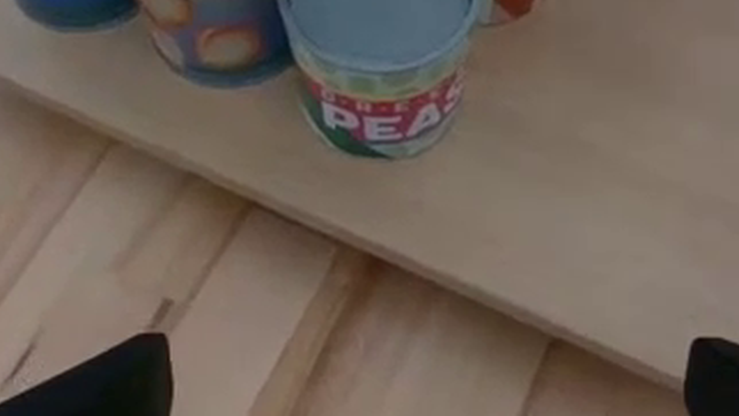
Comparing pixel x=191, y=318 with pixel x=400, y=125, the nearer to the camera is pixel x=400, y=125.
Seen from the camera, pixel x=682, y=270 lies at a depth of 0.261 m.
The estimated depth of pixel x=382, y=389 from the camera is 0.289 m.
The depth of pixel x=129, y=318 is 0.301 m.
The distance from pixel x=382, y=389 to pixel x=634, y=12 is 0.184 m.
